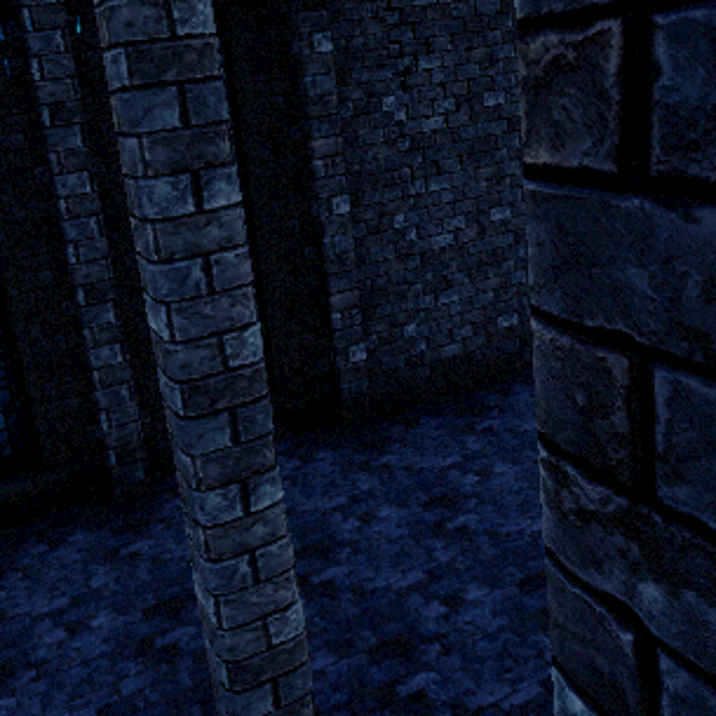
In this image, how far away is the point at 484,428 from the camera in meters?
9.82

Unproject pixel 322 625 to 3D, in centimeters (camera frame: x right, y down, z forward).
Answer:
(-34, 221, 681)

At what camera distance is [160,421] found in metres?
9.05

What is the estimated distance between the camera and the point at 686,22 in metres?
0.78

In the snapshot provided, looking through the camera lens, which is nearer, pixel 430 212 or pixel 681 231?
pixel 681 231

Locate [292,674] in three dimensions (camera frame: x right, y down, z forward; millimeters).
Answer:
(-399, 1734, 4512)

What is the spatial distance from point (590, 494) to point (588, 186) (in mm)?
442

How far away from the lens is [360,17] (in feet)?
28.0

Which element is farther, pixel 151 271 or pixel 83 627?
pixel 83 627

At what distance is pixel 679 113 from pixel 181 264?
2949 millimetres

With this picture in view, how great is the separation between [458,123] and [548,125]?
913 centimetres

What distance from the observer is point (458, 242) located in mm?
10169

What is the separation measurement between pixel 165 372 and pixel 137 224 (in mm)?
769

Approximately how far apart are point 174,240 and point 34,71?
4.84 m

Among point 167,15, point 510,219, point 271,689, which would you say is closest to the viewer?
point 167,15

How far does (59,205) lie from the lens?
7485 mm

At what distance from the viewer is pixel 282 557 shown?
168 inches

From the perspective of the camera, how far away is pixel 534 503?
8.25 metres

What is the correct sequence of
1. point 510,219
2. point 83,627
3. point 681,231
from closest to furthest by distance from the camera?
point 681,231 → point 83,627 → point 510,219

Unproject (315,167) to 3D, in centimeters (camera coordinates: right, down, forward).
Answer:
(-52, -232, 877)

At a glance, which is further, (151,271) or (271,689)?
(271,689)

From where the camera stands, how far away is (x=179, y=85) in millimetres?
3260

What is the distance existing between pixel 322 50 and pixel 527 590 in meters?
6.00
